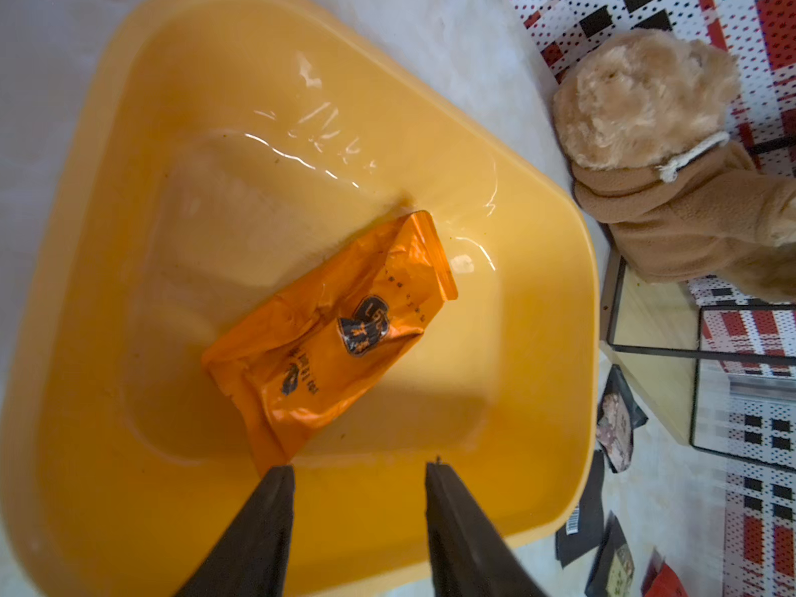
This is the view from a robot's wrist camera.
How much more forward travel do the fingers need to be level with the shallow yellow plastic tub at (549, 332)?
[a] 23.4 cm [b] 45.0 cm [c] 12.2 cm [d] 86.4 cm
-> [c] 12.2 cm
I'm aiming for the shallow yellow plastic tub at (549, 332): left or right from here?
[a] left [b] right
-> [b] right
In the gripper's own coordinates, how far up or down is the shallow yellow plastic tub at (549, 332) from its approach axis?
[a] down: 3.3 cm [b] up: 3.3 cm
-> [a] down: 3.3 cm
